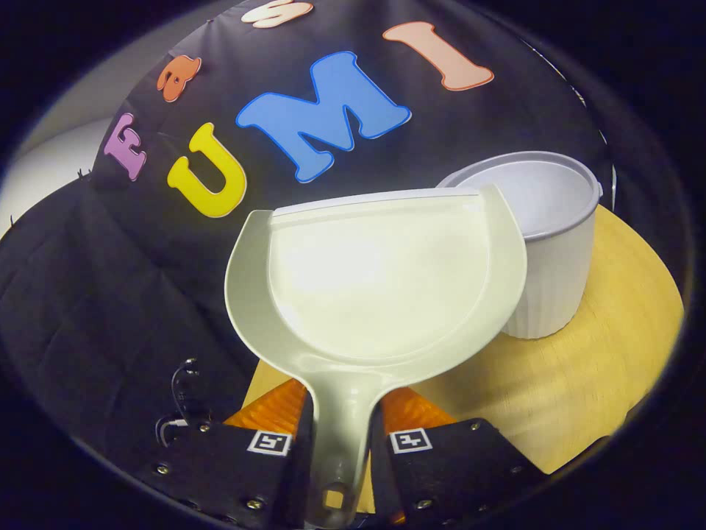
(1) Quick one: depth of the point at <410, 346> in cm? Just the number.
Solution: 13.8
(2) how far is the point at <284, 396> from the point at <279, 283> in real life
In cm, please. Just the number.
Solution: 9.6
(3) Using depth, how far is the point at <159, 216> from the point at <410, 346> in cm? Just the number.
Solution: 98.7
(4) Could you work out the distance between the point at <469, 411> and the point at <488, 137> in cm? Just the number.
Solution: 70.3
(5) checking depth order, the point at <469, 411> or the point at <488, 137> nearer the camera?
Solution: point at <469, 411>
